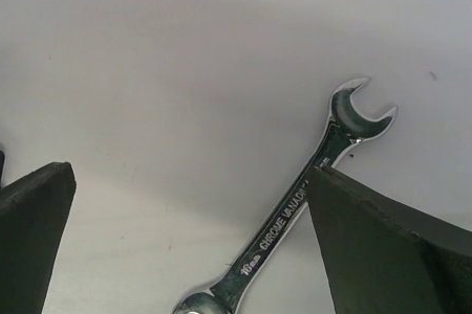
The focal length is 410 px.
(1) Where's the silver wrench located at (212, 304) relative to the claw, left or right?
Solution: Right
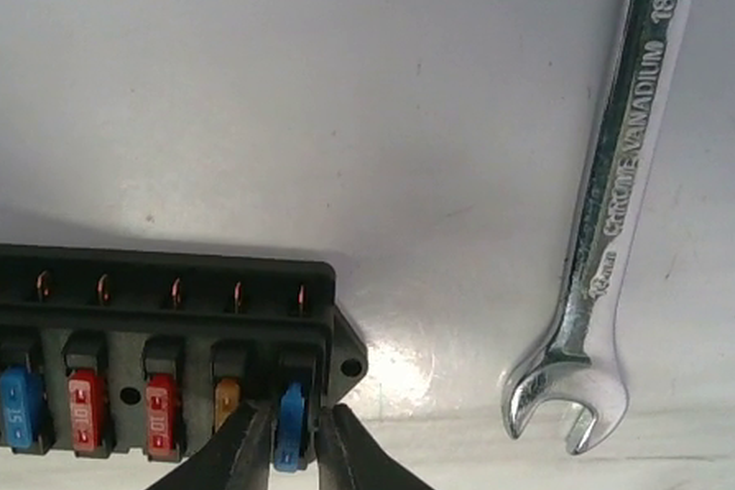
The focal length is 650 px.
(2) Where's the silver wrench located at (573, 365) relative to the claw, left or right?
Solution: Right
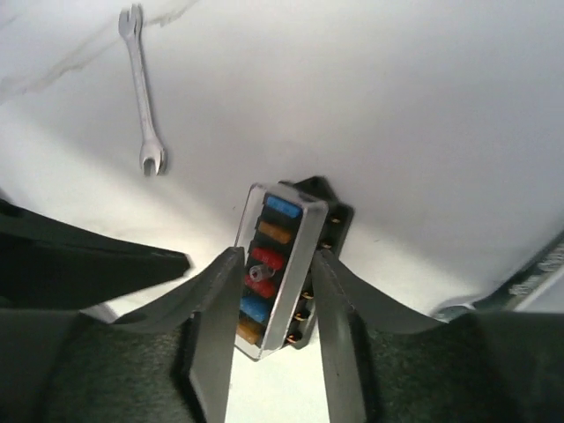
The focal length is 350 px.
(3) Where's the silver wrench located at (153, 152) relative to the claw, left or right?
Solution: Left
